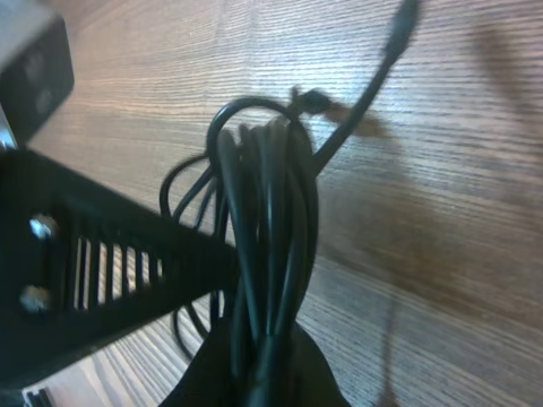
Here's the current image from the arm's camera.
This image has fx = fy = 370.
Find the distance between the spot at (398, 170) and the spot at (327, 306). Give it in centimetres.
7.4 centimetres
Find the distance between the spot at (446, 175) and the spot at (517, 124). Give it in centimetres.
3.0 centimetres
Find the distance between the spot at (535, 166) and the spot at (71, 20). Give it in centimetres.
58.3 centimetres
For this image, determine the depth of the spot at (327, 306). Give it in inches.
Around 7.1 inches.
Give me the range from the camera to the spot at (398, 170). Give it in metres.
0.163 metres.
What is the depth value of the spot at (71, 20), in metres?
Maybe 0.504 metres.
